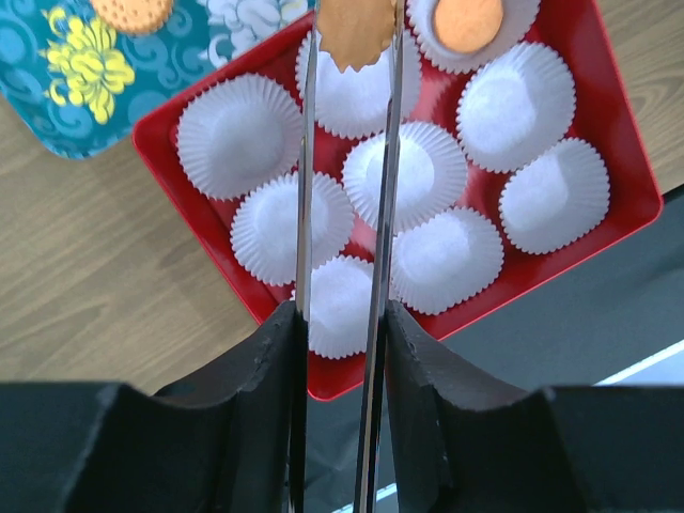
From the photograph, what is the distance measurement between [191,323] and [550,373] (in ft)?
0.951

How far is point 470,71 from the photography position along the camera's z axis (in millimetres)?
272

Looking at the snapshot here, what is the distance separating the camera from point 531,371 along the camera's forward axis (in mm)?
340

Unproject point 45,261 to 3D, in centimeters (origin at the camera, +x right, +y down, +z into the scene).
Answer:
(-21.2, 0.1, 29.2)

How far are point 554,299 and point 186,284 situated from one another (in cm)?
28.1

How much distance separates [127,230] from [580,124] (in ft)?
1.041

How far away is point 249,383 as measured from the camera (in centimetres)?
7.9

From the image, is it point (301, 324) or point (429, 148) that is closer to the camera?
point (301, 324)

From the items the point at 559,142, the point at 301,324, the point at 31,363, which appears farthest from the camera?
the point at 31,363

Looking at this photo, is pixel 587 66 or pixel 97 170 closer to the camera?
pixel 587 66

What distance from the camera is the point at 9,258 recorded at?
0.950 feet

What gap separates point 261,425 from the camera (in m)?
0.085

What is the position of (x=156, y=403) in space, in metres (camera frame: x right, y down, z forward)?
(-0.019, 0.014, 0.041)

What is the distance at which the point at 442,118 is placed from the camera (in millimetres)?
279

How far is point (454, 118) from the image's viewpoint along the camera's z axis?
0.916 feet

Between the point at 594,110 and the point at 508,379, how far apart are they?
0.210 metres

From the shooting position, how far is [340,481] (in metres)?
0.357
